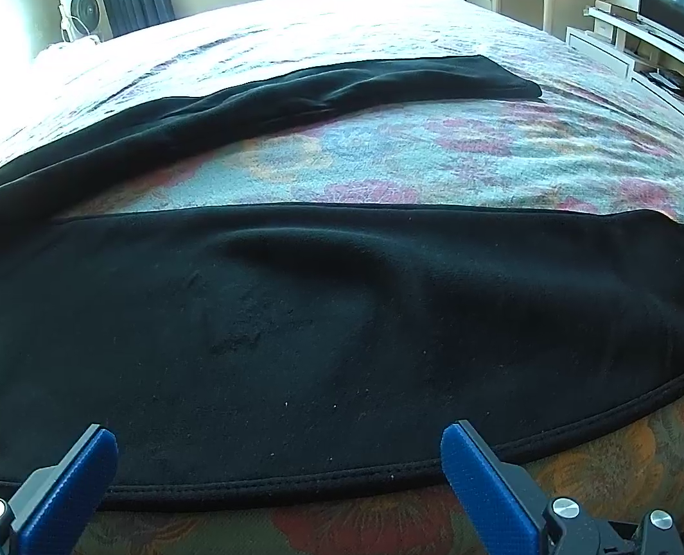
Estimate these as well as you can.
The spot at (x=320, y=184) — depth? Report lengths in millimetres. A rough figure will do. Don't use digits.

two hundred seventy-two millimetres

Looking at this photo, what's the depth of the spot at (x=398, y=81)? Report lengths in millimetres. A rough figure will do. Don't use digits.

three hundred seventy-seven millimetres

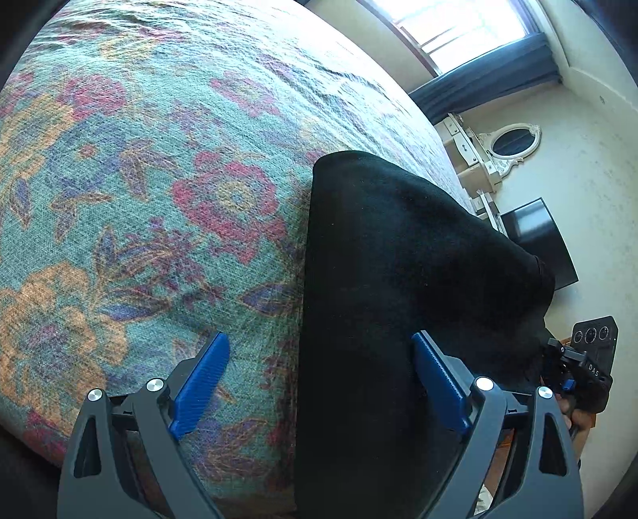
The spot at (x=225, y=169) — depth? Report lengths in millimetres. A rough figure will do. Don't use digits.

one hundred fifty-seven millimetres

Looking at this photo, what's the depth of the spot at (x=313, y=92)? Report lengths in millimetres. A rough figure will do. Don't use digits.

three hundred five millimetres

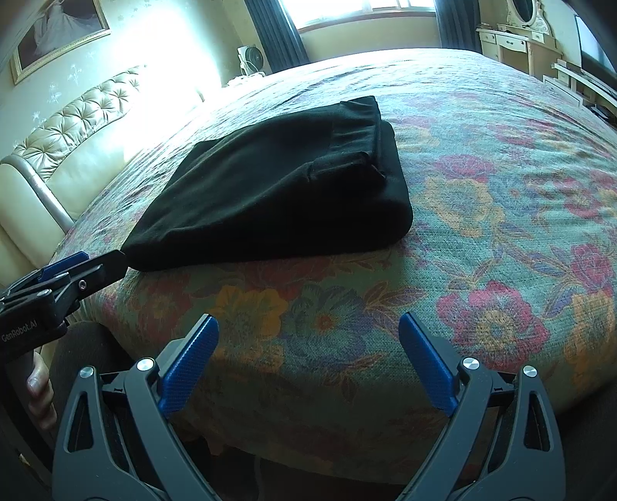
The spot at (x=228, y=200) — depth? Report lengths in millimetres. A rough figure will do. Don't use digits.

two hundred eighteen millimetres

Looking at this photo, what's the depth of the spot at (x=347, y=372)? Report lengths in millimetres. A rough figure will do. Don't use digits.

one hundred twenty-seven millimetres

